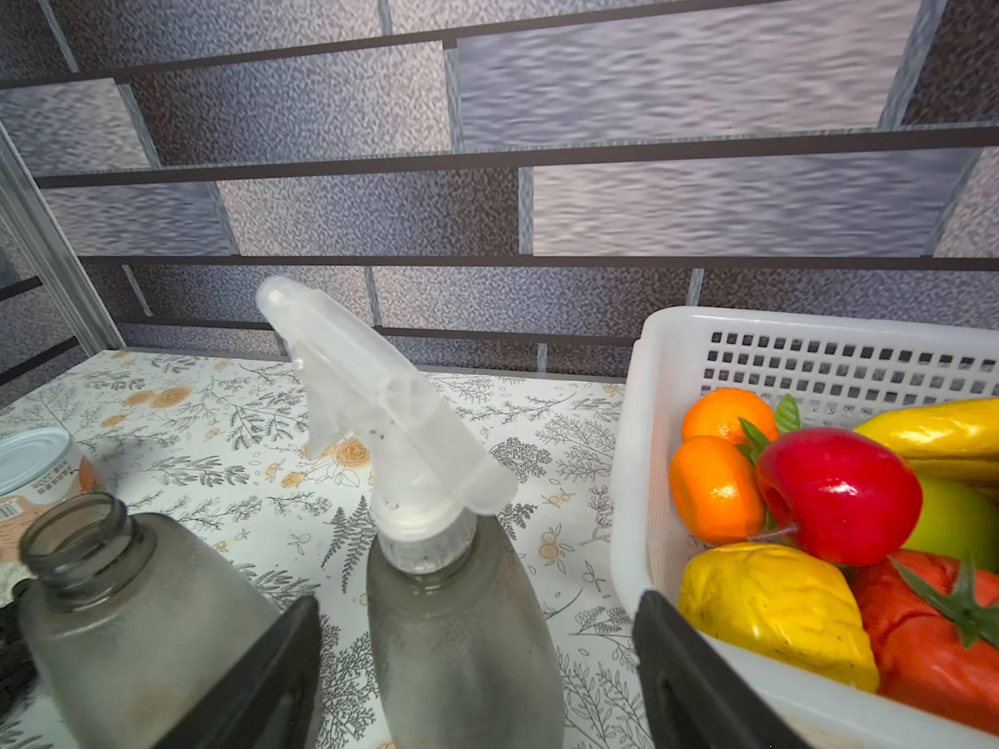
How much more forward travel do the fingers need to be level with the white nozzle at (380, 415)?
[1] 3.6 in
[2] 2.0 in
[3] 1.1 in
3

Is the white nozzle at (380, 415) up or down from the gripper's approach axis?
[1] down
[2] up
2

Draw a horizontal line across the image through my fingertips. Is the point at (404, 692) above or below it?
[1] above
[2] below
2

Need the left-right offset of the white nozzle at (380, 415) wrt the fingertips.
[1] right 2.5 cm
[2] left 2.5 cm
2

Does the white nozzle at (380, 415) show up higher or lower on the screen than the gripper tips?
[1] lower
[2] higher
2

